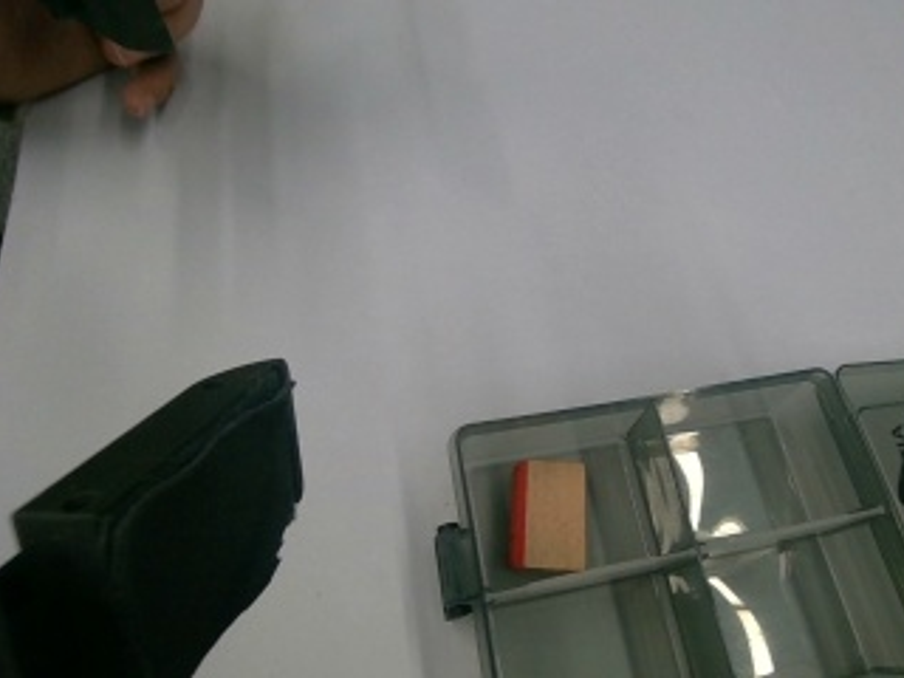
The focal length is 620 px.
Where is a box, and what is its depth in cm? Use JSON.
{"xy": [766, 572], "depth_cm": 21.8}
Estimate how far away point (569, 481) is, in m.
0.21
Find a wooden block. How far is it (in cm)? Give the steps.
Position in the image: (546, 546)
Edges: (512, 515), (583, 515)
Apparent span = 583 - 512 = 71 px
Real span ≈ 2.3 cm
Distance = focal length × real span / apparent span = 620 × 2.3 / 71 = 20.1 cm
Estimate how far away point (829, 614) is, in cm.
21.6
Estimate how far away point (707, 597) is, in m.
0.17
